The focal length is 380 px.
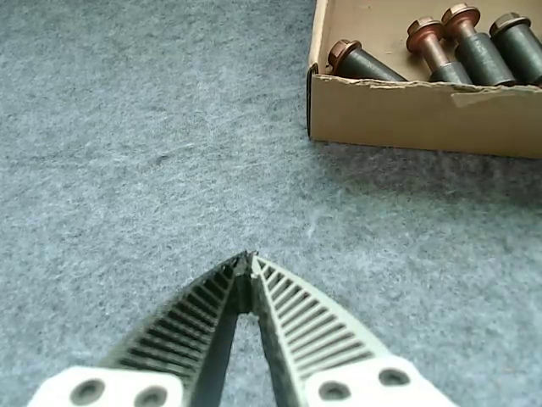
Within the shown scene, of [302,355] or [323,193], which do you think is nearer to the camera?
[302,355]

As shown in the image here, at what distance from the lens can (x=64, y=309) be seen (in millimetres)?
176

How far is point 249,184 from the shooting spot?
194mm

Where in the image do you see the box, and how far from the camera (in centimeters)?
[424,110], 16.2 centimeters

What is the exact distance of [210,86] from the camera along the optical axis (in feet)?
0.74

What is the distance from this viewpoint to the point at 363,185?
187mm

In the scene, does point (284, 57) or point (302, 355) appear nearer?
point (302, 355)

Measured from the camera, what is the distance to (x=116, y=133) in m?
0.22

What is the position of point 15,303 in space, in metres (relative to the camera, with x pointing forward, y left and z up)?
(0.180, 0.120, -0.047)

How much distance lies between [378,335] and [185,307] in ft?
0.30

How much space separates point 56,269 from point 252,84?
142mm

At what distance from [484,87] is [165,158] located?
0.15m

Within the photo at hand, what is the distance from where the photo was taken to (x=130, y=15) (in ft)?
0.85

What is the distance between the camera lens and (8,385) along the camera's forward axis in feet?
0.54

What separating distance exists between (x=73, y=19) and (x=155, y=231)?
17.8 cm

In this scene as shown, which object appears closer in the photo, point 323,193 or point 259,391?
point 259,391

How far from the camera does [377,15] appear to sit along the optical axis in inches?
9.14

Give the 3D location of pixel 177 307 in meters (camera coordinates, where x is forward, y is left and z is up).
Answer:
(0.101, 0.025, -0.028)
